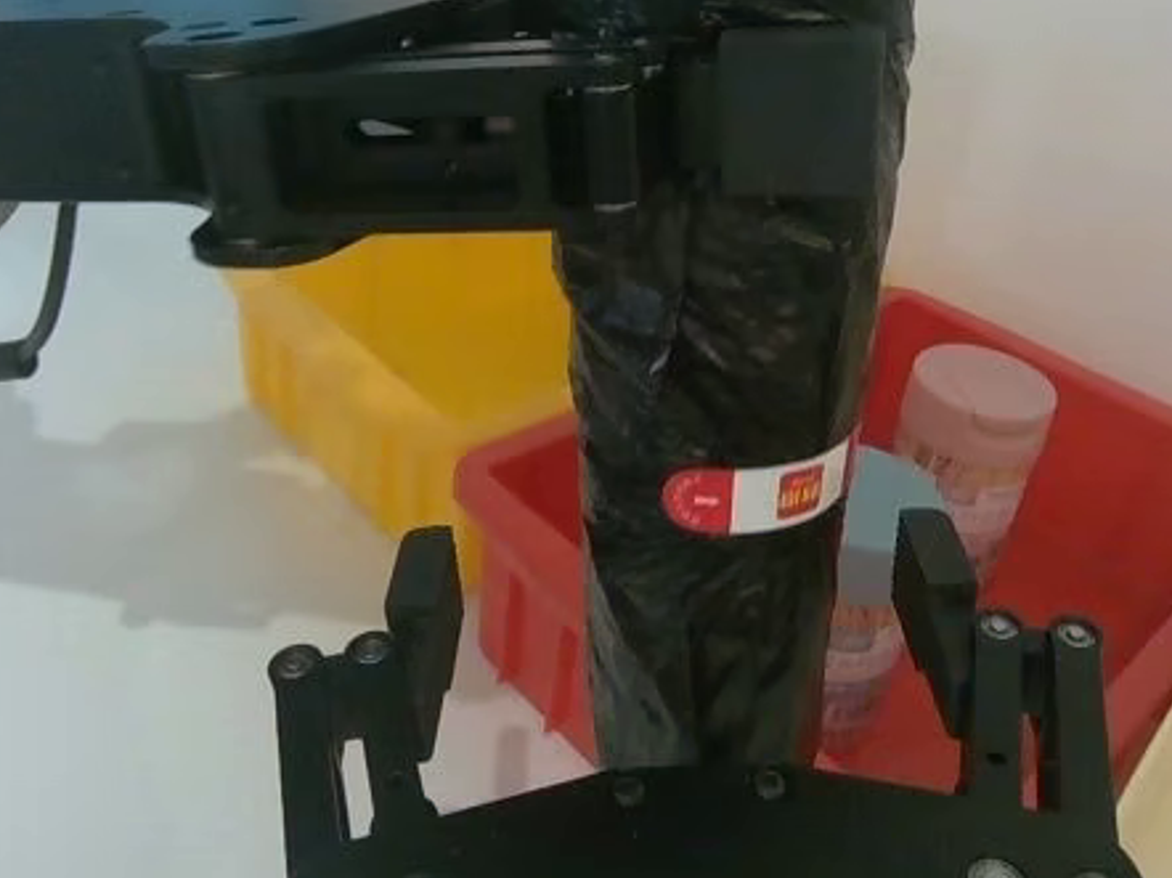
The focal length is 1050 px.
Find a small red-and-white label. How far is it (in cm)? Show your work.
Pixel: (757, 489)
Edge pixels: (666, 513), (848, 478)
Apparent size = √((848 − 666)² + (513 − 478)²) = 185 px
Real size ≈ 2.6 cm
Depth = focal length × real size / apparent size = 1050 × 2.6 / 185 = 14.8 cm
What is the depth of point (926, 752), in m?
0.32
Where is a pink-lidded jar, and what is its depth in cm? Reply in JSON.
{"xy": [966, 436], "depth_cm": 34.2}
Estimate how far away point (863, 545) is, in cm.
27.2
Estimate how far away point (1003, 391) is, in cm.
35.2
